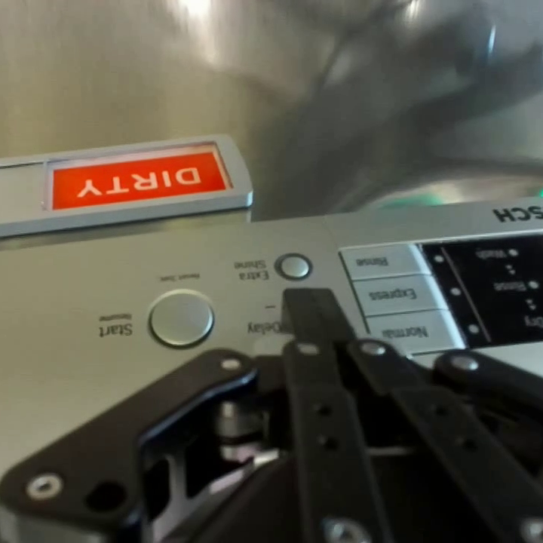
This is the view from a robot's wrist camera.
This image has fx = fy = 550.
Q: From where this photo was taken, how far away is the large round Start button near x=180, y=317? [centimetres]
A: 18.3 cm
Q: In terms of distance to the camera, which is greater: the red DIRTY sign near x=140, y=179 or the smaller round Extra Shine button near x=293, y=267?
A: the red DIRTY sign
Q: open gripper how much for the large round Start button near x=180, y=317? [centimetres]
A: 2.2 cm
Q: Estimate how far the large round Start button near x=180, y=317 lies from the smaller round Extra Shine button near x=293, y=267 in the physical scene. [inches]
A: 1.8 in
